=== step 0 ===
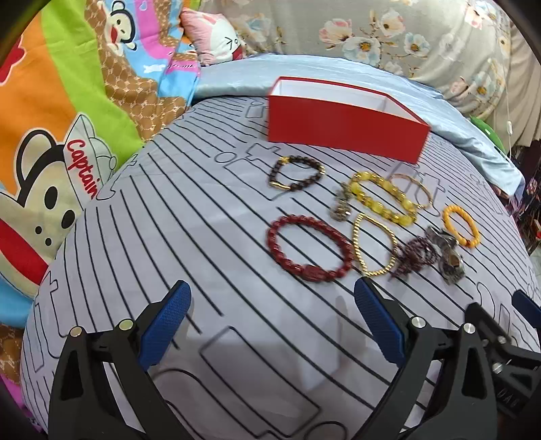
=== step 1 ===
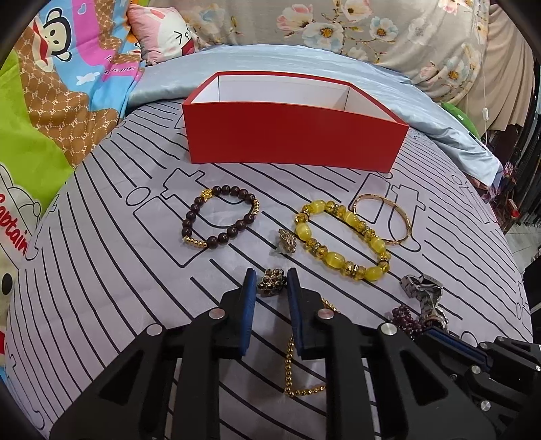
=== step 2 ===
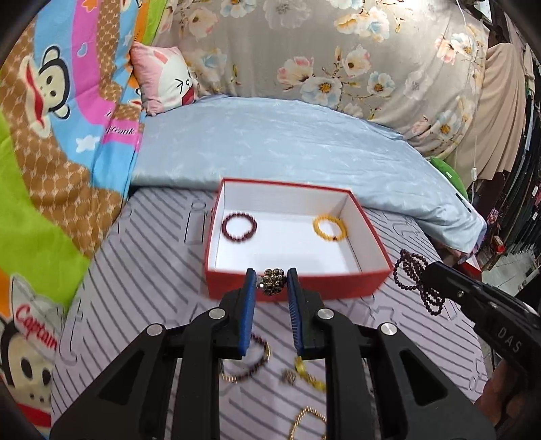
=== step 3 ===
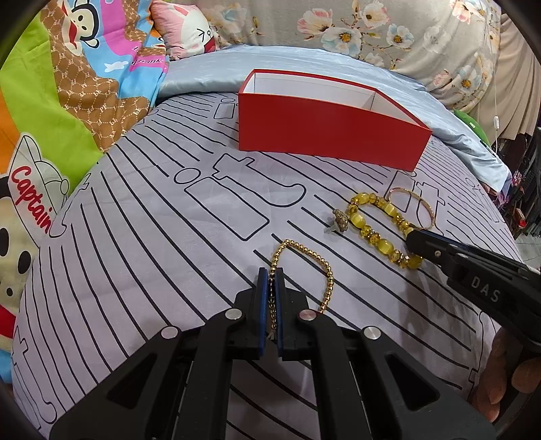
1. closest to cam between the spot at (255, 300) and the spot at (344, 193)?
The spot at (255, 300)
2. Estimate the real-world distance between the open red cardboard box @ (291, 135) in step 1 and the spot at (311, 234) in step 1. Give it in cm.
9.5 centimetres
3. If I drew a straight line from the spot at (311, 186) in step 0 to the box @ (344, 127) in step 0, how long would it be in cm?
10.3 centimetres
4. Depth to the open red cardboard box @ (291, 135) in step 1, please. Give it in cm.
18.2 centimetres
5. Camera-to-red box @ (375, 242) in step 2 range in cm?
27.3 centimetres
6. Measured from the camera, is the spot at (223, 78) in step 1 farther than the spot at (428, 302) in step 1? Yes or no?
Yes
